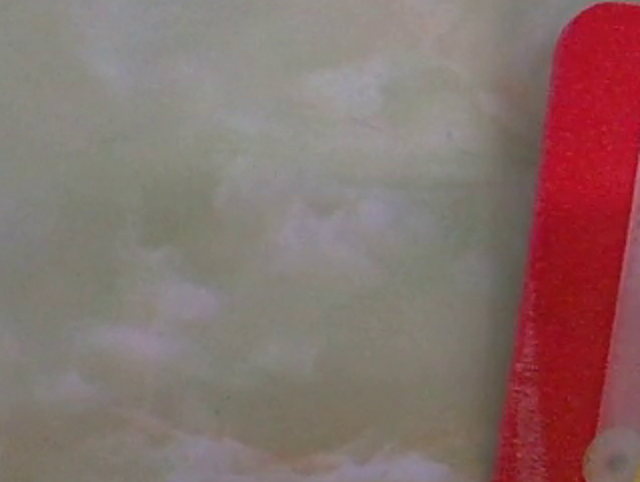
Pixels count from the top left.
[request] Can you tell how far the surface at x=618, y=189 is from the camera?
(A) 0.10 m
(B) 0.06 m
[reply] A
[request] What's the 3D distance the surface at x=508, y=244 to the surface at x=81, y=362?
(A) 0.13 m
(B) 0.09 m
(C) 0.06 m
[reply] C
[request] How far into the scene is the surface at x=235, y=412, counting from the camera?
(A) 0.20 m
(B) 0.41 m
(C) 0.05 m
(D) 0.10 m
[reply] D
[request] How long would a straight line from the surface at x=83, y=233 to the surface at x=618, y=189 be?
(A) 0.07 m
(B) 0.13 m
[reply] A
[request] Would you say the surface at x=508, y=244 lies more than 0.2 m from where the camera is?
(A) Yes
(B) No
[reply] B
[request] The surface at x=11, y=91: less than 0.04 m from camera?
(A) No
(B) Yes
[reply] A
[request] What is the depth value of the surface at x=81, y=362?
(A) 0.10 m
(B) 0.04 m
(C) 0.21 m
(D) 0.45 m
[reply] A
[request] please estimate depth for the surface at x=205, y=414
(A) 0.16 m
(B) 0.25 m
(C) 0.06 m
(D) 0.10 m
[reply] D
